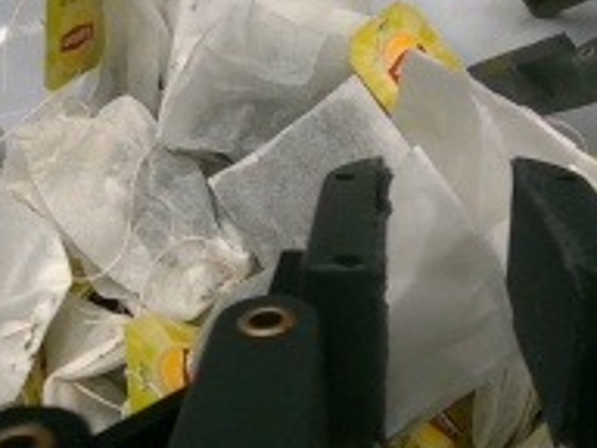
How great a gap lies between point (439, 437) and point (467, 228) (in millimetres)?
48

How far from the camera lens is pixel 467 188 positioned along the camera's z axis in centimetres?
11.7

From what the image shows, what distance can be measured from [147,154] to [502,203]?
0.079 m

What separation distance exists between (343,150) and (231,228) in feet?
0.096

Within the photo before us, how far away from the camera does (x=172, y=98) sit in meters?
0.149

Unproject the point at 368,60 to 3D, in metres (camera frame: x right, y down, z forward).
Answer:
(0.016, -0.038, 0.152)

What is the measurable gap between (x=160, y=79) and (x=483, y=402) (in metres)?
0.105

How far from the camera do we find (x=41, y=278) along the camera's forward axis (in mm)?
136

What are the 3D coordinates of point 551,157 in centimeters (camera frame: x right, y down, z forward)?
(4.6, -1.2, 11.7)

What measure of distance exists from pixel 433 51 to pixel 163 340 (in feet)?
0.300

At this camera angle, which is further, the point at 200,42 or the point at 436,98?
the point at 200,42

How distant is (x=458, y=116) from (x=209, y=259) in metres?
0.057

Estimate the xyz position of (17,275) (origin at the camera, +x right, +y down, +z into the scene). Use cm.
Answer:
(-5.4, 1.0, 13.9)

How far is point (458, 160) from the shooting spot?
0.119 meters

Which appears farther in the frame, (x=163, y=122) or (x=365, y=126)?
(x=163, y=122)

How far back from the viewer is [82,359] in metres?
0.138

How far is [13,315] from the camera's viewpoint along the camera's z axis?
13.7cm

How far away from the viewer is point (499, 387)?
0.338 feet

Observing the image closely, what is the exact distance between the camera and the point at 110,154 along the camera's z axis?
0.504ft

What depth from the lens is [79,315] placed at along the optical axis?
141mm

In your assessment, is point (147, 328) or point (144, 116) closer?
point (147, 328)
